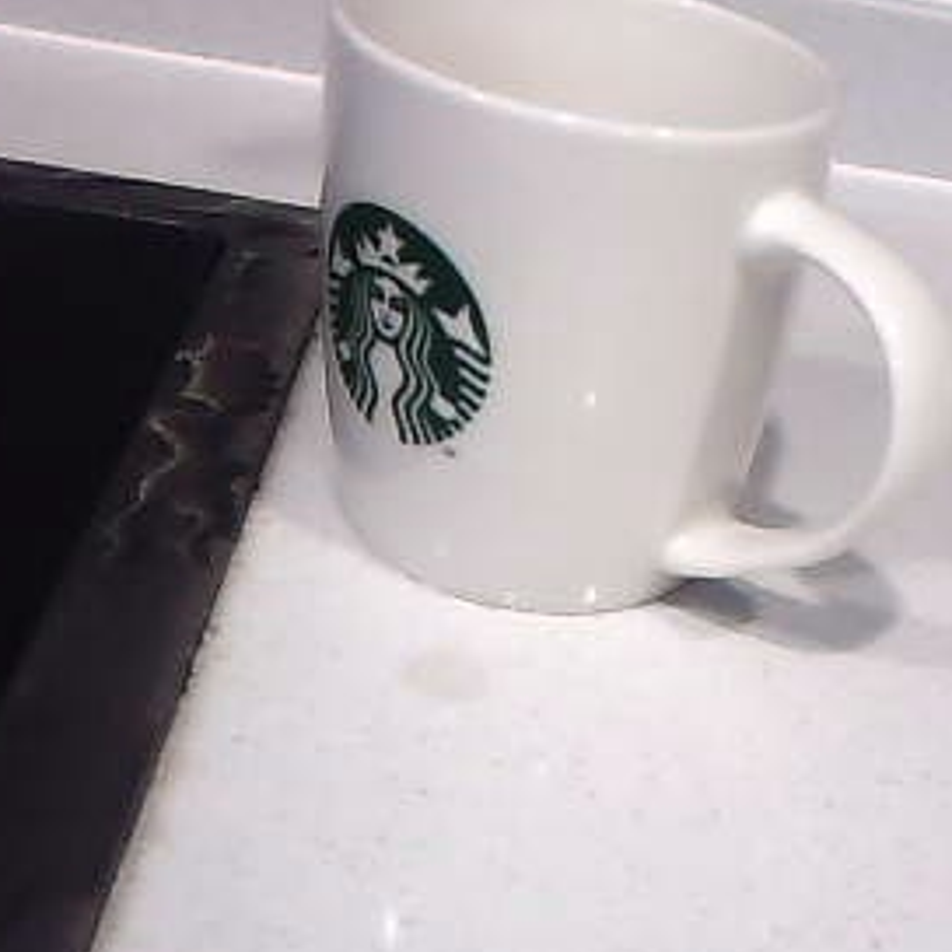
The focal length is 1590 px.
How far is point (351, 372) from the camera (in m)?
0.28
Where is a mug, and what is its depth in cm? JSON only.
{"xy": [575, 208], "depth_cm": 23.9}
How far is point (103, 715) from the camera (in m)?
0.24
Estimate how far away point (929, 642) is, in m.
0.31
